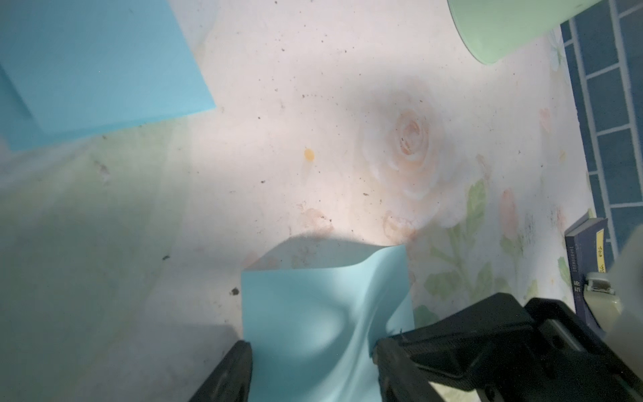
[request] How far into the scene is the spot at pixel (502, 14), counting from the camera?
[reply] Around 17.5 cm
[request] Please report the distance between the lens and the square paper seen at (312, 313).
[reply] Around 11.0 cm
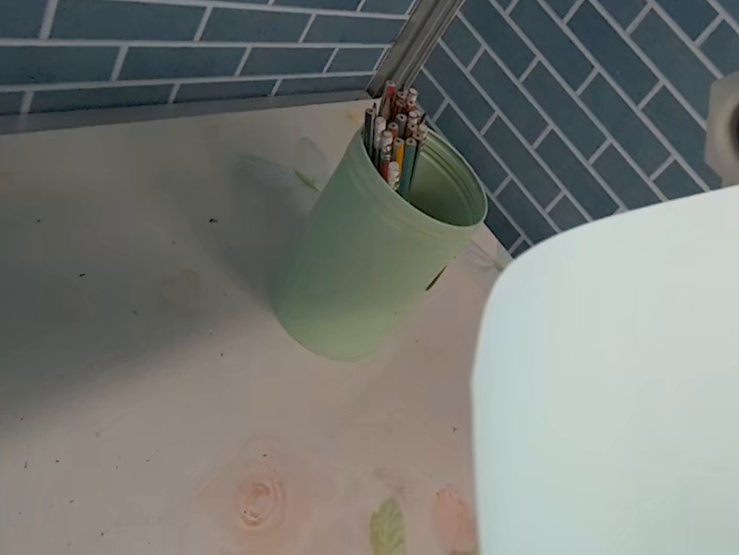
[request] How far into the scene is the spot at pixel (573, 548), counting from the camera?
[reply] Around 10.5 cm
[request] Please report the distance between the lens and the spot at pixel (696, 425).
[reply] Around 12.0 cm
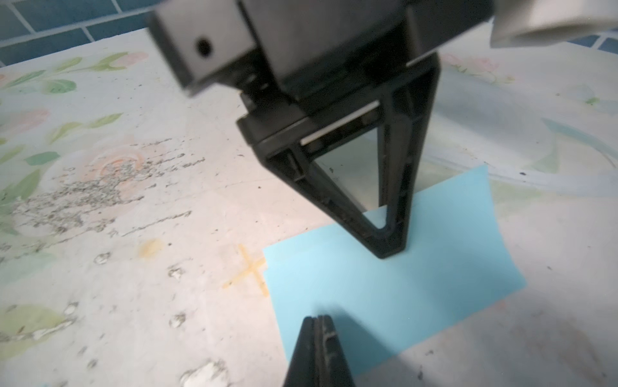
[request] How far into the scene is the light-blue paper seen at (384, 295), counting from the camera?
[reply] Around 10.6 cm
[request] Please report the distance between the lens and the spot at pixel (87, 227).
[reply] Around 13.8 cm
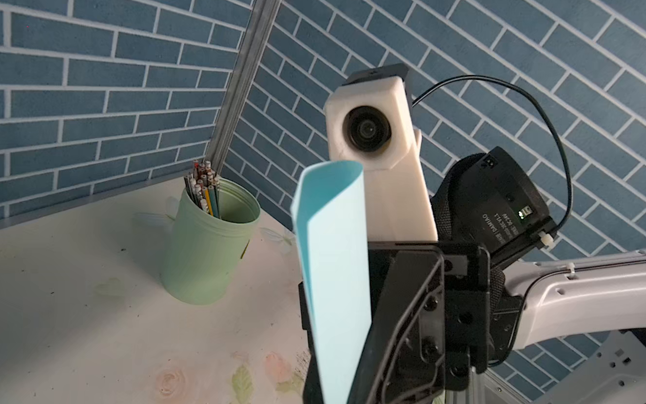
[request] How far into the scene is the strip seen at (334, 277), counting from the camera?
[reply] Around 7.7 cm
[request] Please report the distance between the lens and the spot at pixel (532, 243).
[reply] Around 19.5 cm
